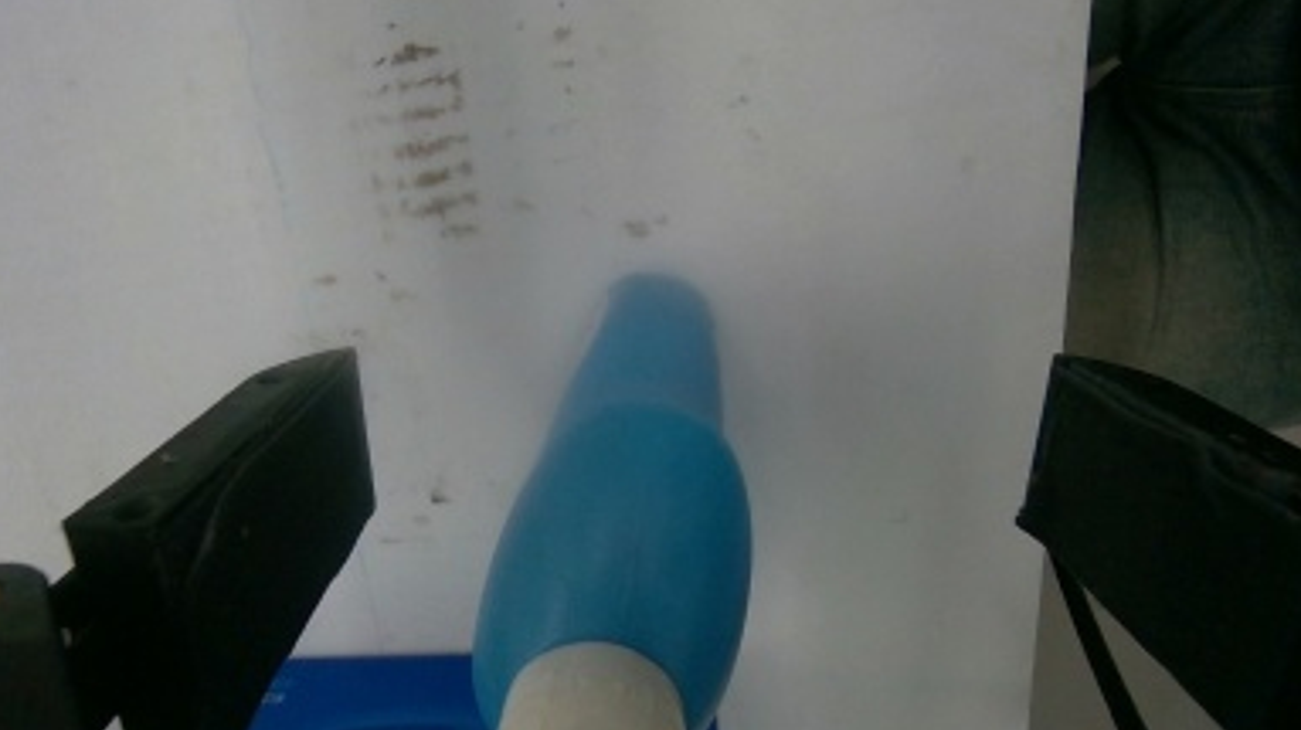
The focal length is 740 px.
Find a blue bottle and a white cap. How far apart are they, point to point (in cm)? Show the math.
Blue bottle: pixel (613, 602), depth ≈ 12.9 cm
White cap: pixel (589, 690), depth ≈ 11.8 cm
Difference across the image ≈ 1.1 cm
Depth difference = 12.9 - 11.8 = 1.1 cm
Straight-line distance = √(difference across the image² + depth difference²) = √(1.1² + 1.1²) = 1.6 cm
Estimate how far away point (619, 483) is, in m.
0.14
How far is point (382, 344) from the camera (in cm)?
30.1
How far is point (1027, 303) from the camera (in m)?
0.28
